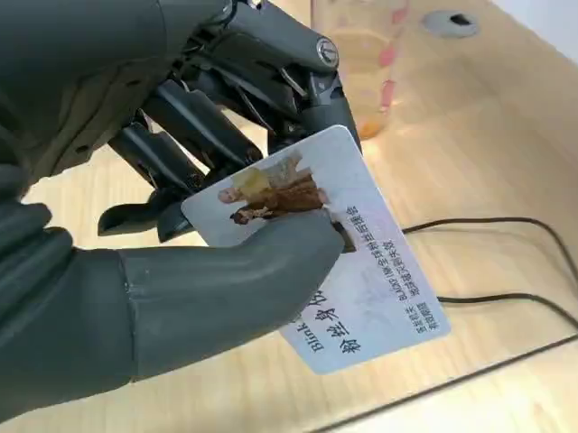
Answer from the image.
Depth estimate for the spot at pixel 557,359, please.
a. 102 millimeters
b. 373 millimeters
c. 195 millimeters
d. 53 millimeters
c
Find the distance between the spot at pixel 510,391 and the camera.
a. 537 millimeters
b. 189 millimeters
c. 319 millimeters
b
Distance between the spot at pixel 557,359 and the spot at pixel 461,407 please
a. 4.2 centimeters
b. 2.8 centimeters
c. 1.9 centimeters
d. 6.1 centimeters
d
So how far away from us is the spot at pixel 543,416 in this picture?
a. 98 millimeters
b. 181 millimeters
b
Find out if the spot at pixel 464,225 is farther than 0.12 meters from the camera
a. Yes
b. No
a
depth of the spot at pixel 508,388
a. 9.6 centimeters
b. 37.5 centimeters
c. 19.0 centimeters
c
